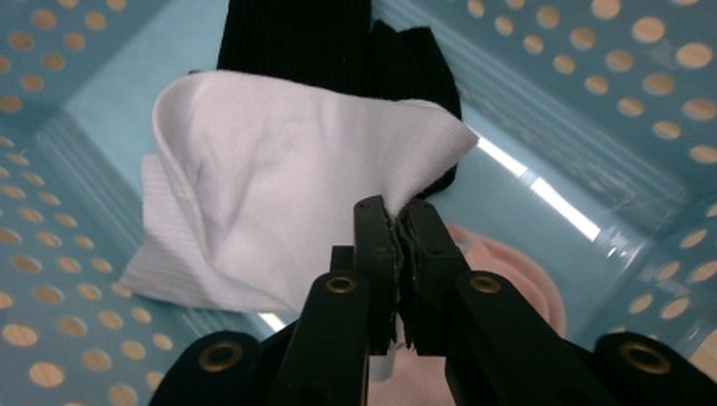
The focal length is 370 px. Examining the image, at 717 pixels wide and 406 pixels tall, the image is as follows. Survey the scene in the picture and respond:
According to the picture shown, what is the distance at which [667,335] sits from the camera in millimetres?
109

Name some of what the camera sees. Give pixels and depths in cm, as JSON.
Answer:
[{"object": "white sock", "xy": [256, 190], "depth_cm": 15.9}, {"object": "black sock", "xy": [306, 38], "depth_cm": 16.9}]

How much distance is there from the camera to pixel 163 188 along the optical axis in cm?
17.1

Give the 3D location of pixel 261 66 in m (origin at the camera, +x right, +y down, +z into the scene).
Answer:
(-0.043, -0.061, 0.165)

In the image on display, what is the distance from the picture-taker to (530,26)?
0.15 m

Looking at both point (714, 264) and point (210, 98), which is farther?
point (210, 98)

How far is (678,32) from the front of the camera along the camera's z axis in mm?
110

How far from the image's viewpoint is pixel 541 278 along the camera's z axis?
0.14 meters

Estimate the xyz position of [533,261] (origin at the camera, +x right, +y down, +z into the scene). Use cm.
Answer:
(6.9, 2.3, 14.4)

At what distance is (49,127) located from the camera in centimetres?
20.2

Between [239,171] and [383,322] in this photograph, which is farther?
[239,171]

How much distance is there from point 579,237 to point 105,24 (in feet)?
0.83

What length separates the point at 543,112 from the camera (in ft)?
0.54

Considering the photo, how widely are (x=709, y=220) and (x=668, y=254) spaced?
17 millimetres

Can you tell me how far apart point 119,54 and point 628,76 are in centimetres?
24.6

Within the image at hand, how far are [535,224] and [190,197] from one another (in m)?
0.15

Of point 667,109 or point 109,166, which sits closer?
point 667,109

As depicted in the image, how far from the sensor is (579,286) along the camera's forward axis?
0.491ft
